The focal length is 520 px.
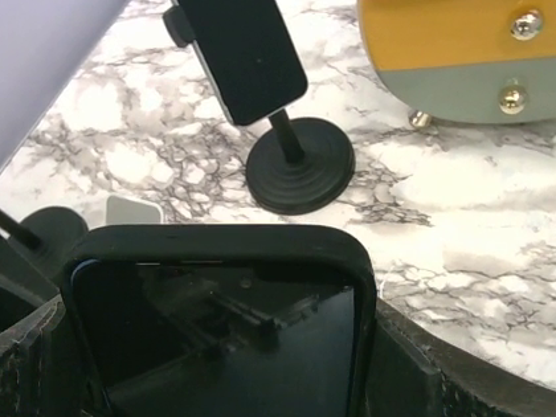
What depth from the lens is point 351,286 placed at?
0.116 metres

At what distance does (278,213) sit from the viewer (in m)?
0.517

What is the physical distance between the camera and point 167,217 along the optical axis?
1.822 feet

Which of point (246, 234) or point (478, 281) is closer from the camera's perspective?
point (246, 234)

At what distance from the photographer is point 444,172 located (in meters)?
0.490

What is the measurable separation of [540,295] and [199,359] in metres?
0.360

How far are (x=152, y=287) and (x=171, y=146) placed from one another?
20.18 inches

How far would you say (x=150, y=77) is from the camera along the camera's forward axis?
691mm

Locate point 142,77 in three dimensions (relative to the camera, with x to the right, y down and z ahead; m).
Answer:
(-0.182, -0.175, 0.696)

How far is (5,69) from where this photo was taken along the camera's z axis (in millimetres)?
715

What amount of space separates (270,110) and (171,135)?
0.265m

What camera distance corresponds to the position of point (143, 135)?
63.5 centimetres

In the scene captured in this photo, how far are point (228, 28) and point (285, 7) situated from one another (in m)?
0.353

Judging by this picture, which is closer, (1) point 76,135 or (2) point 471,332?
(2) point 471,332

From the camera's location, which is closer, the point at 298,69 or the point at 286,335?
the point at 286,335

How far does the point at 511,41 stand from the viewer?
397 millimetres

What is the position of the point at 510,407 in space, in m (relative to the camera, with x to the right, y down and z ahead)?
(0.032, 0.027, 0.071)

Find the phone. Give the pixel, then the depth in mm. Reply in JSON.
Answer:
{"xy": [221, 397], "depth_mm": 134}
